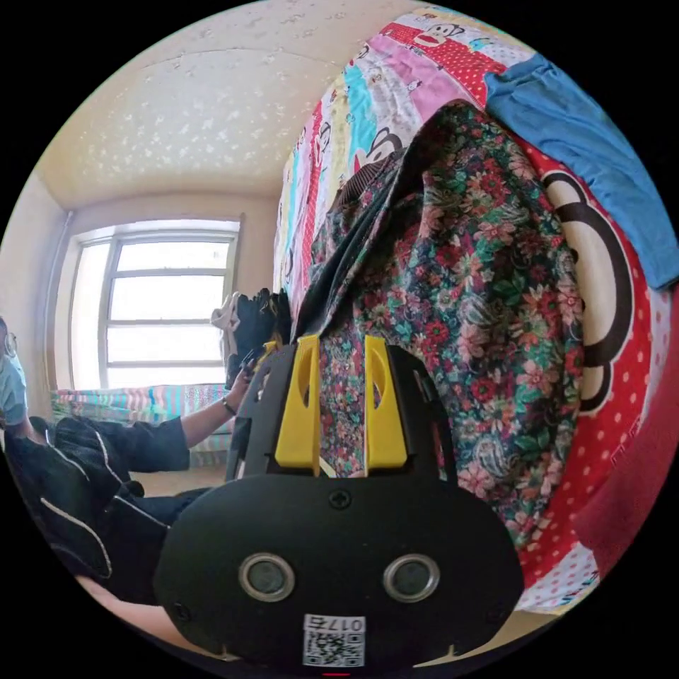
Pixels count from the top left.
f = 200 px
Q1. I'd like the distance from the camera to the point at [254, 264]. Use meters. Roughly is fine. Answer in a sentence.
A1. Measured from the camera, the point at [254, 264] is 1.27 m away.

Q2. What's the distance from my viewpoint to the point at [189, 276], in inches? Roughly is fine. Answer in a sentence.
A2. The point at [189, 276] appears at a camera distance of 48 in.

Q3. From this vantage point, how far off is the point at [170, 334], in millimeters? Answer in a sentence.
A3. The z-distance from the camera to the point at [170, 334] is 1175 mm.

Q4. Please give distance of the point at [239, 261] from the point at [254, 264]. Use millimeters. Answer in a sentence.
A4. The 3D distance between the point at [239, 261] and the point at [254, 264] comes to 116 mm.

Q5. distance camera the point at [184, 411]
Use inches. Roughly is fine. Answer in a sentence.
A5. In camera coordinates, the point at [184, 411] has a depth of 40 in.

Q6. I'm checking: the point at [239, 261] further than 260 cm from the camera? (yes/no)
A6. no

